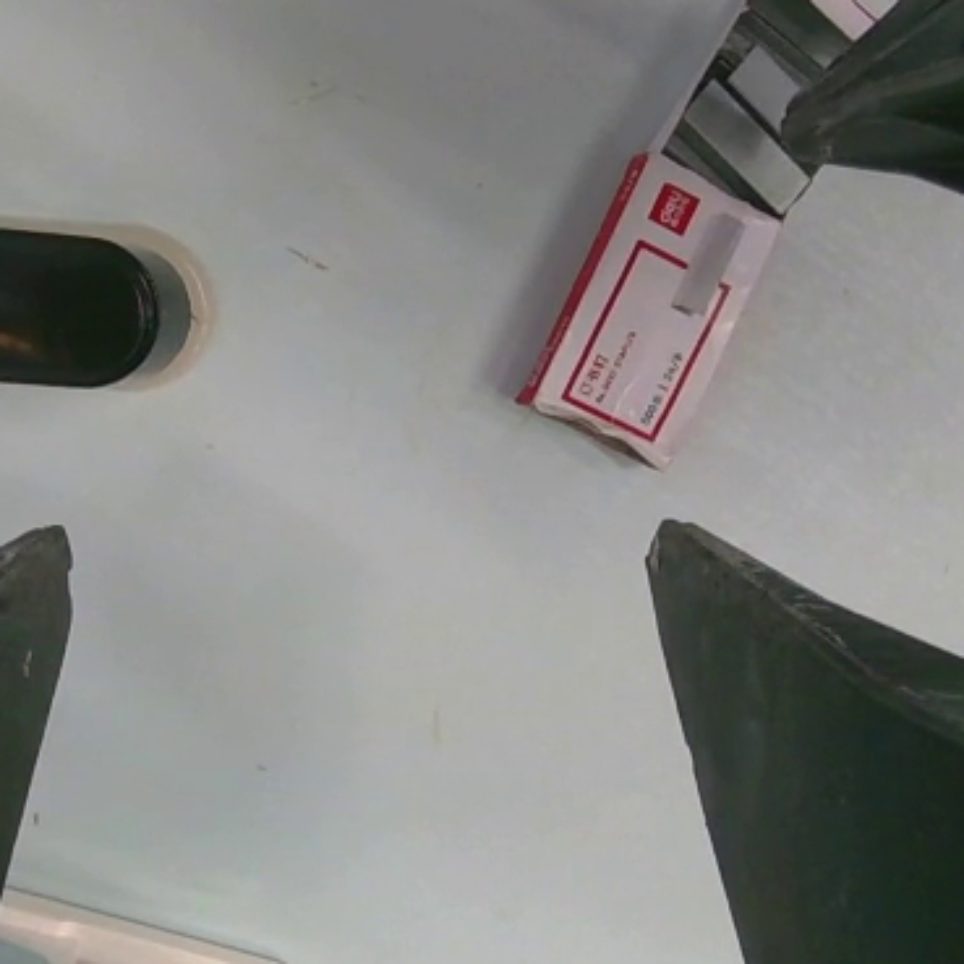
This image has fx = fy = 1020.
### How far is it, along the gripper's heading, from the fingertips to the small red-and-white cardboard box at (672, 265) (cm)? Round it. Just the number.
10

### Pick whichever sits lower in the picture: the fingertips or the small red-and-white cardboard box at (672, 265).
the fingertips

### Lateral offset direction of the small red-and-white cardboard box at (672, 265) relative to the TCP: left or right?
right

